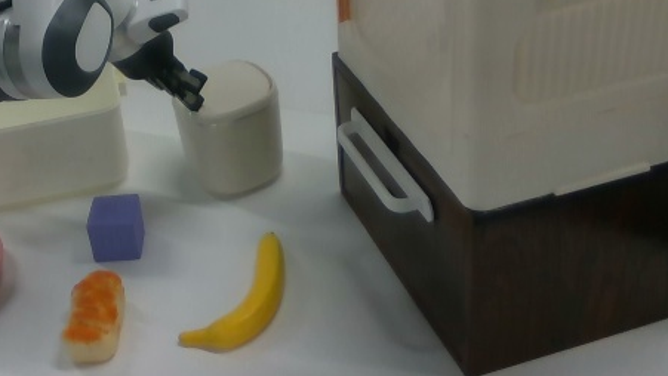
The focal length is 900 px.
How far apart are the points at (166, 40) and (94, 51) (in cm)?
16.0
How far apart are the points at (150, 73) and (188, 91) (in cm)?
5.4
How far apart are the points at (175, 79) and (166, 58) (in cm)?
3.1
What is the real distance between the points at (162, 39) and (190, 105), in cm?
14.1
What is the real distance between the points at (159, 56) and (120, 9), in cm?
9.4
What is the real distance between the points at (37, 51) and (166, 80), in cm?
24.8
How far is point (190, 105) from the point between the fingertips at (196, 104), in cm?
2.1
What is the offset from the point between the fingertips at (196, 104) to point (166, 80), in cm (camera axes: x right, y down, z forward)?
-3.4, -2.4, -8.7
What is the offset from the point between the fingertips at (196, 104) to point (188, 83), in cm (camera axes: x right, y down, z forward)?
-0.8, -2.0, -10.0
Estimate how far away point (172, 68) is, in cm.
103.7
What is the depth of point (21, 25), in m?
0.86
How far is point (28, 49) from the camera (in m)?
0.85
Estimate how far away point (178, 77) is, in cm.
104.3
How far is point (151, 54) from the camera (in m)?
1.01
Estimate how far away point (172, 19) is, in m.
0.96
